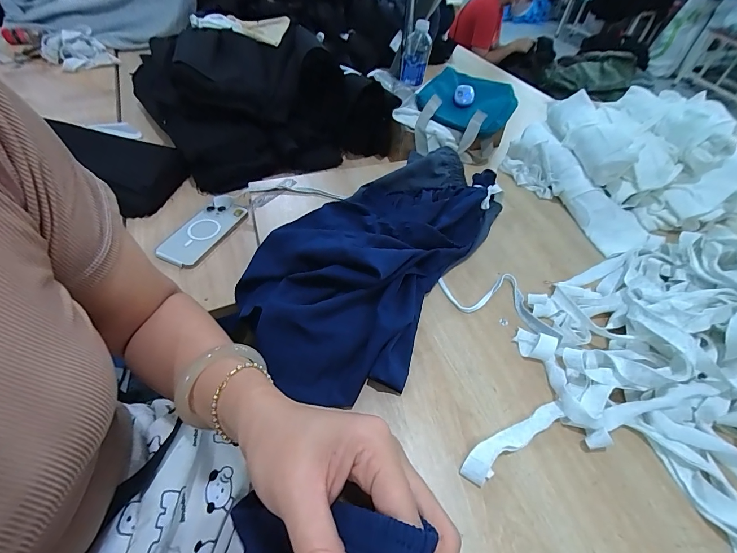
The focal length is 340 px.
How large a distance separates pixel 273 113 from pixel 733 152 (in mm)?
806

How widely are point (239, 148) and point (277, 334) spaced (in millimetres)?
438

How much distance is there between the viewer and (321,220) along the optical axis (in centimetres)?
51.0

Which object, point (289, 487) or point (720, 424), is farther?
point (720, 424)

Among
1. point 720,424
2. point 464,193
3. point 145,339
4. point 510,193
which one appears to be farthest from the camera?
point 510,193

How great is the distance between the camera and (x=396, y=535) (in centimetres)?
13.8

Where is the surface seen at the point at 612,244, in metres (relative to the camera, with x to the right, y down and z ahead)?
(0.408, -0.053, 0.573)

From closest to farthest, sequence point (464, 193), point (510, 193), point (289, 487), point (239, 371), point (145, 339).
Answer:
point (289, 487) < point (239, 371) < point (145, 339) < point (464, 193) < point (510, 193)

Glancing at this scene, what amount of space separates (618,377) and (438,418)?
0.214m

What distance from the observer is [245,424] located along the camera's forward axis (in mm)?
201

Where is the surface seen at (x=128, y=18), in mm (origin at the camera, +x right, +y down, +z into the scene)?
(-735, -791, 1052)

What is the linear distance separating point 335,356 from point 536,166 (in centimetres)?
55.3

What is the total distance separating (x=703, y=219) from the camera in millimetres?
580

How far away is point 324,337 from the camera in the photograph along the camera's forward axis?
40.0 cm

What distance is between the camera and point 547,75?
1979 millimetres

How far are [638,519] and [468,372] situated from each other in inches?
8.15

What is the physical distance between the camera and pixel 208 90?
2.126 ft

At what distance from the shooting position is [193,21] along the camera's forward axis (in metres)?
0.717

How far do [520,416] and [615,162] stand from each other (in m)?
0.458

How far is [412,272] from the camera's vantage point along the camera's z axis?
1.550 feet

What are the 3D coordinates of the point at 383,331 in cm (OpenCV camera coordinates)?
(1.8, 6.7, 41.6)

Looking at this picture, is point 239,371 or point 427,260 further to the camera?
point 427,260

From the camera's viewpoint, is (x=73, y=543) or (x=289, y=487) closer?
(x=289, y=487)
